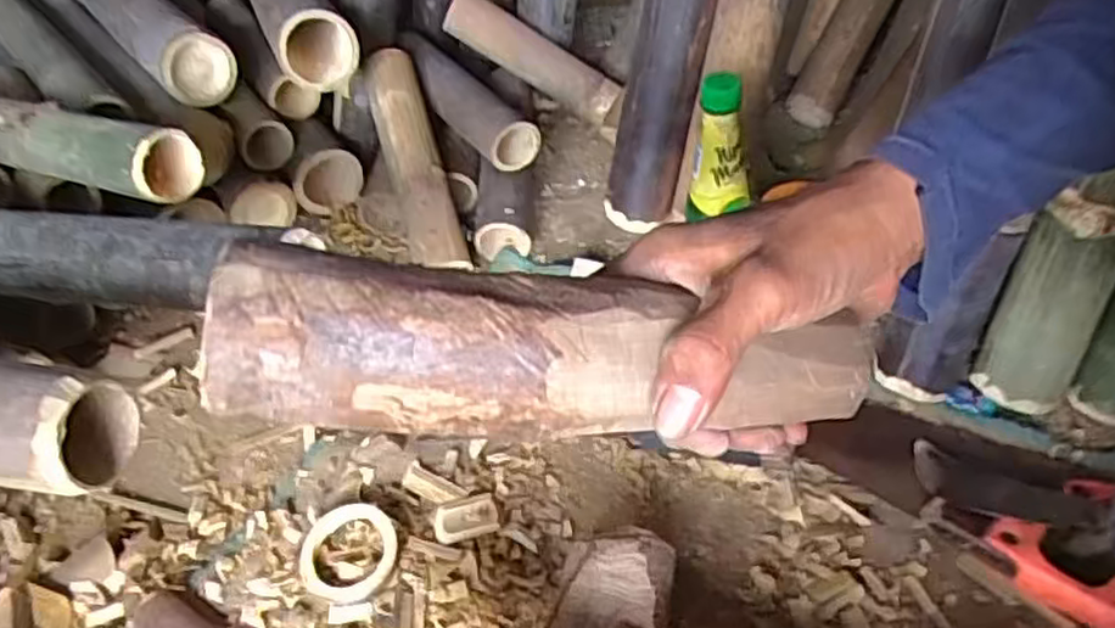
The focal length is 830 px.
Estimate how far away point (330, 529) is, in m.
0.599
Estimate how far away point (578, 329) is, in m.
0.290
